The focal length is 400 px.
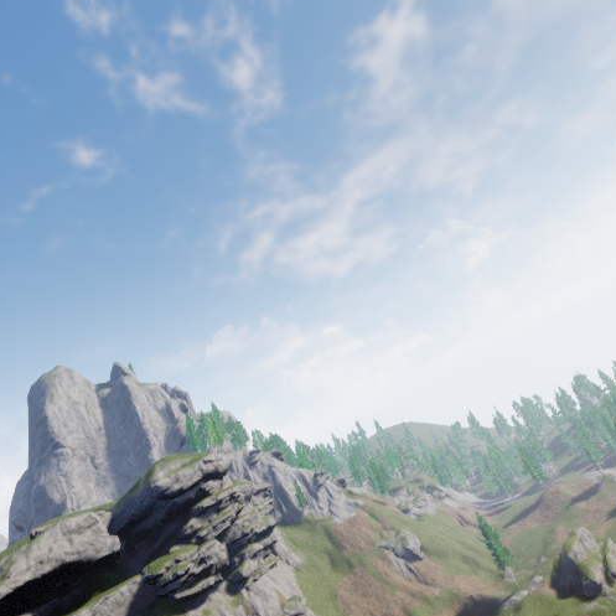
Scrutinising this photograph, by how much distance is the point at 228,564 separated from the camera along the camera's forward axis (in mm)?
76419

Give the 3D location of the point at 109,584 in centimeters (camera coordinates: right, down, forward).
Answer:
(-3238, 4534, 6892)

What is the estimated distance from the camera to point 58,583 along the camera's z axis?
65.1m

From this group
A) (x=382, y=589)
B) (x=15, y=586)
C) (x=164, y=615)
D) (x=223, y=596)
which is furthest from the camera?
(x=382, y=589)

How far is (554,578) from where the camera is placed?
69.9m

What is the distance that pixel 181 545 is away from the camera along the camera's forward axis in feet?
240

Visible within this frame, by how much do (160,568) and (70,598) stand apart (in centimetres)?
1371

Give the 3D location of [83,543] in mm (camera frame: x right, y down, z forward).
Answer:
(-35973, 37953, 67241)

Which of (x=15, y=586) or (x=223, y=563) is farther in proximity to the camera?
(x=223, y=563)

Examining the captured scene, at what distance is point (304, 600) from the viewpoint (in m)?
74.0

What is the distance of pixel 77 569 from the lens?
215ft

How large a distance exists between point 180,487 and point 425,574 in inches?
2038

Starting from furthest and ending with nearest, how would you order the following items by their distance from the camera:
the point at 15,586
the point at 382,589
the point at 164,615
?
the point at 382,589 → the point at 164,615 → the point at 15,586

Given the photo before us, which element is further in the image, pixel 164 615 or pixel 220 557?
pixel 220 557

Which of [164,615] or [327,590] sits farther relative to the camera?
[327,590]

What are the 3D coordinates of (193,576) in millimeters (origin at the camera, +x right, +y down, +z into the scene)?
(-18903, 44899, 69811)

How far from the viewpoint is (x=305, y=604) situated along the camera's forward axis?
7363 centimetres

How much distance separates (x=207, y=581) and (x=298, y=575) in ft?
63.6

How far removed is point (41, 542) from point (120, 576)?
49.8ft

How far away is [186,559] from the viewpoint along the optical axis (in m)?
70.7

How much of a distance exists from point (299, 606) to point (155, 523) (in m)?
29.0

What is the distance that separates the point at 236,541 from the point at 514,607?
4922 centimetres

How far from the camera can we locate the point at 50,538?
2625 inches
